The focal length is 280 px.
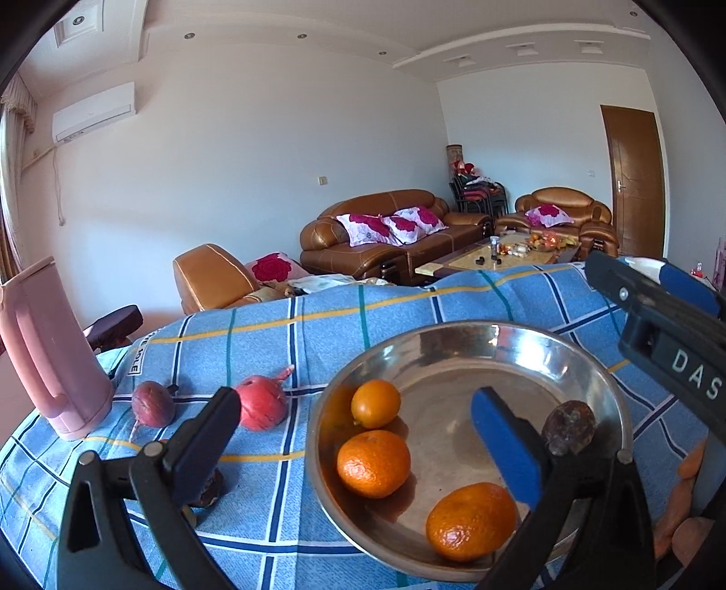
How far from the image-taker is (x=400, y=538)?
0.11 meters

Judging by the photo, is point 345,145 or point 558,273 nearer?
point 558,273

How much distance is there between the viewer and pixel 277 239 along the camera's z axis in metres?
2.49

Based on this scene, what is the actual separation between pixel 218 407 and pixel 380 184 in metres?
3.39

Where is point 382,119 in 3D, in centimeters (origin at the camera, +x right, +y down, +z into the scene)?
(35.5, -243.9, 292.7)

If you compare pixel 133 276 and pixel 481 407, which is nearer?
pixel 481 407

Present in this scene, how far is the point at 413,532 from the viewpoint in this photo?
0.12m

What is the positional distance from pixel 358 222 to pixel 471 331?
224.6cm

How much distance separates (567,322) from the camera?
9.97 inches

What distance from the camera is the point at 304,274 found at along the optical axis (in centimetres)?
188.7

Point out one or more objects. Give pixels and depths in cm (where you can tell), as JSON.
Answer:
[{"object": "steel bowl", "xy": [454, 329], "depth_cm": 26.0}, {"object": "purple fruit", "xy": [153, 410], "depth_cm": 21.4}, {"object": "red fruit", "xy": [262, 402], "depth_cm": 20.7}, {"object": "dark brown round fruit", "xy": [570, 427], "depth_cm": 13.3}, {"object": "pink jug", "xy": [50, 354]}]

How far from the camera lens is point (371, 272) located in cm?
201.6

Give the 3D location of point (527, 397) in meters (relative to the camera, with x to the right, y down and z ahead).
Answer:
(0.149, 0.076, 0.199)

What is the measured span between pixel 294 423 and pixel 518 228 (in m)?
3.33

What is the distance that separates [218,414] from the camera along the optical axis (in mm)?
84

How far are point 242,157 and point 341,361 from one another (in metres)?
2.52

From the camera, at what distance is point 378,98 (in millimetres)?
2815

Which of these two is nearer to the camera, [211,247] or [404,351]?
[404,351]
